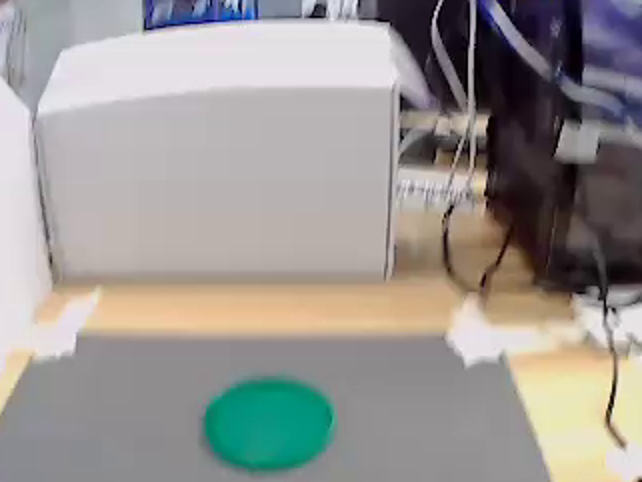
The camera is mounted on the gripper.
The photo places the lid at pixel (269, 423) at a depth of 351mm.
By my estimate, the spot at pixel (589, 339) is 431mm from the camera.
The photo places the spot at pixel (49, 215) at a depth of 504mm.
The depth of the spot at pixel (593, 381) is 379mm.
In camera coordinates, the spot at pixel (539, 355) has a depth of 416mm.
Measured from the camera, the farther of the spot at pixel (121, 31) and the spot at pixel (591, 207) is the spot at pixel (121, 31).
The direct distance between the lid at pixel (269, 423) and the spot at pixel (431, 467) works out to 108mm.
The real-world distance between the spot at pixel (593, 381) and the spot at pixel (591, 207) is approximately 170mm.
